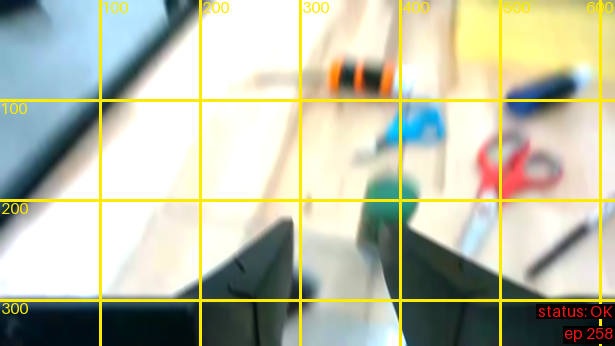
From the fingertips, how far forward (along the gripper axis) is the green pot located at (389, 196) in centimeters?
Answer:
8.1 centimetres.
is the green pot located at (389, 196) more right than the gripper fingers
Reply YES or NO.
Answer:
YES.
